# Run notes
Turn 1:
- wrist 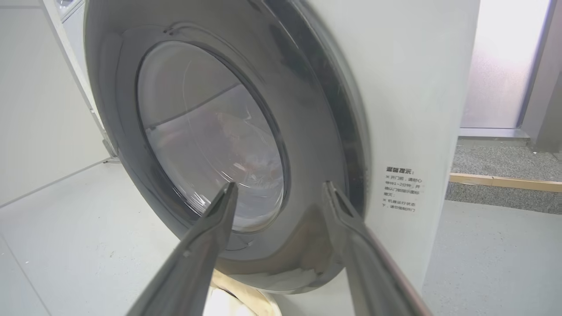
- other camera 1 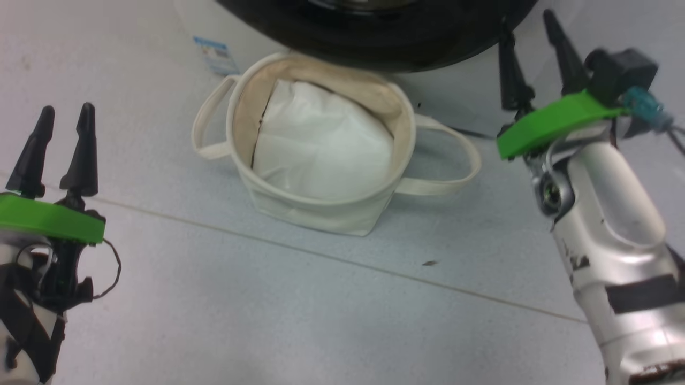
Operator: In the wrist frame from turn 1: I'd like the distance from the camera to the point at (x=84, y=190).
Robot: 48.0 inches
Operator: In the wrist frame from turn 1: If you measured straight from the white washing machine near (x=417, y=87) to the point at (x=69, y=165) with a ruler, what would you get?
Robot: 74.2 inches
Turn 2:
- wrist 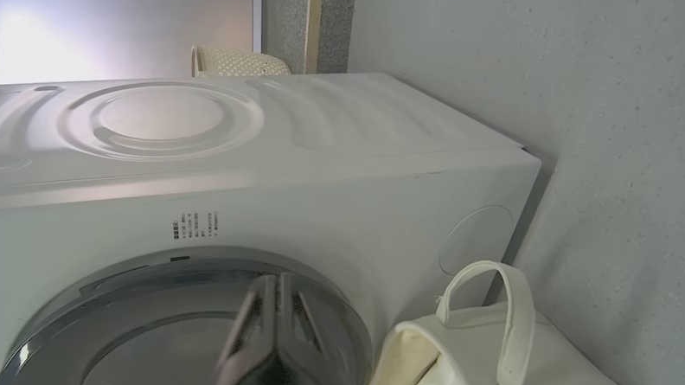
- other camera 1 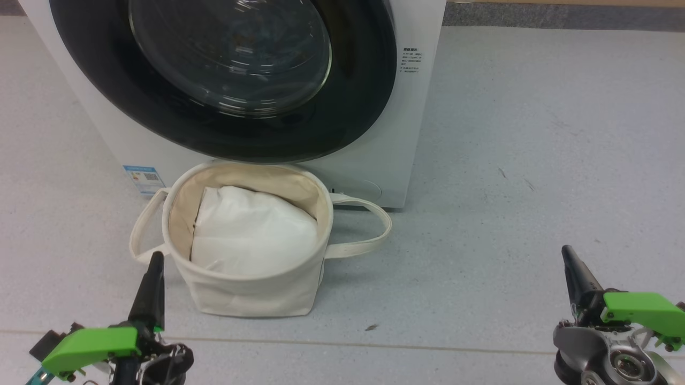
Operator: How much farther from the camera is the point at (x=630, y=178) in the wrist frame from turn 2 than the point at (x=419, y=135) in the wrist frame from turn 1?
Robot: 12.2 inches
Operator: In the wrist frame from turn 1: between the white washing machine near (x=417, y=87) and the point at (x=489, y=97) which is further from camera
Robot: the point at (x=489, y=97)
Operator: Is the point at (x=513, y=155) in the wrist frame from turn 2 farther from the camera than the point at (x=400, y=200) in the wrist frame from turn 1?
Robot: yes
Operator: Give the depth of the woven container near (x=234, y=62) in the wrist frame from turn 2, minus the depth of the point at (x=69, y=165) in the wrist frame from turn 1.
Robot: -17.1 inches
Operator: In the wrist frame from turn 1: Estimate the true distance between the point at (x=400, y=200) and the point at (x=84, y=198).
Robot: 59.7 inches
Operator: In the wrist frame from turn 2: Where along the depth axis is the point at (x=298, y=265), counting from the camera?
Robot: 17.6 inches
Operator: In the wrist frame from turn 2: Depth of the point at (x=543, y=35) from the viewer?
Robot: 21.3 inches
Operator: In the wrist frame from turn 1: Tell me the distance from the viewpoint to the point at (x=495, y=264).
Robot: 19.4 inches
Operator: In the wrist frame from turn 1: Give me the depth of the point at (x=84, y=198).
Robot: 44.8 inches
